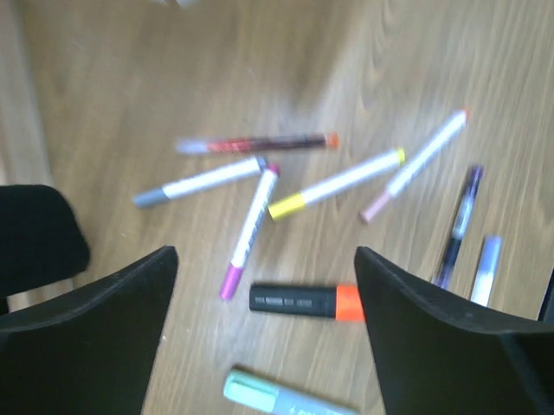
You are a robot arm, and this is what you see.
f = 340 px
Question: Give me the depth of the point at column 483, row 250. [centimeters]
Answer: 27.9

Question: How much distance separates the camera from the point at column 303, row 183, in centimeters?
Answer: 29.6

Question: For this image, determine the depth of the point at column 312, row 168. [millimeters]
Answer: 296

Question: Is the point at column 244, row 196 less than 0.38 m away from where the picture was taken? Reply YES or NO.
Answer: YES

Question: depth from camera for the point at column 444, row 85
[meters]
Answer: 0.286

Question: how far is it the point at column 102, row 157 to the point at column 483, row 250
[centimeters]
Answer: 34.5

